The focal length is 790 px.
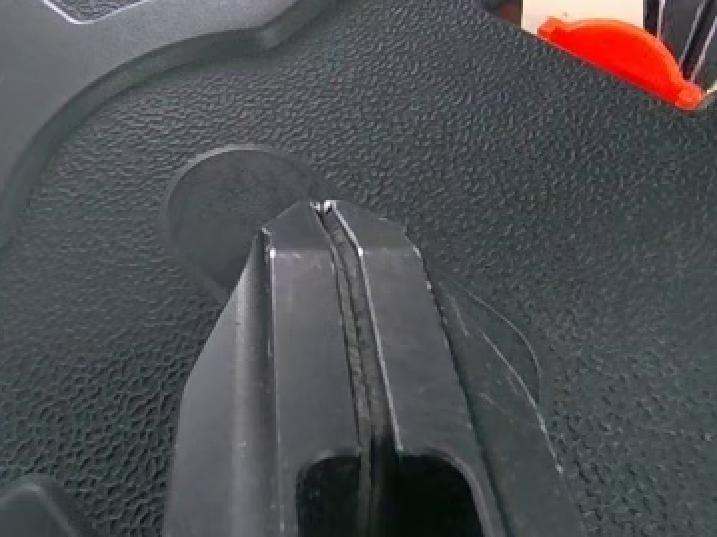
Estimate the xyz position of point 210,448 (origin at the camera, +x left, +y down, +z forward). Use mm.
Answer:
(12, 14, 62)

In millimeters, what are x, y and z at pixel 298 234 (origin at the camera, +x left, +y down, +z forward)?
(7, -4, 85)

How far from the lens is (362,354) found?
0.07 meters

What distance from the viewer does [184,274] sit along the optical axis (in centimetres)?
11.8

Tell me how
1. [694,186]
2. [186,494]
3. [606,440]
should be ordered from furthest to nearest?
[694,186], [606,440], [186,494]

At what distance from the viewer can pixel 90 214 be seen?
124 mm

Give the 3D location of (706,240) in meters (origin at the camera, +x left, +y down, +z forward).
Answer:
(-0.050, -0.004, 0.121)

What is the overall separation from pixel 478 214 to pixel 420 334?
2.11 inches

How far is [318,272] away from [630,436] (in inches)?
2.05

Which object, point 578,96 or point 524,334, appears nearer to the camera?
point 524,334

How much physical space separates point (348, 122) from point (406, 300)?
67 millimetres

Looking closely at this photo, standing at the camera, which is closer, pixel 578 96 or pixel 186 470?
pixel 186 470

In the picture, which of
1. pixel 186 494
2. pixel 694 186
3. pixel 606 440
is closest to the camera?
pixel 186 494

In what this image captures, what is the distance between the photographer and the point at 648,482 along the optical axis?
0.10 m

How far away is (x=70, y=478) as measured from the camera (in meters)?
0.10

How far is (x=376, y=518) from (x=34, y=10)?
12.6 cm

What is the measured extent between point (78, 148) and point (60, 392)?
0.04 meters

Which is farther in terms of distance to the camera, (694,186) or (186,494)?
(694,186)

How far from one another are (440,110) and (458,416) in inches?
3.15

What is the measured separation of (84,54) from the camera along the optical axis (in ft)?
0.46

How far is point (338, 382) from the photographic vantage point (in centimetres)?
6.5

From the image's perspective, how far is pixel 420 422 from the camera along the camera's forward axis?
2.50 inches

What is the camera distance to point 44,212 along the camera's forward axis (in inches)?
4.88
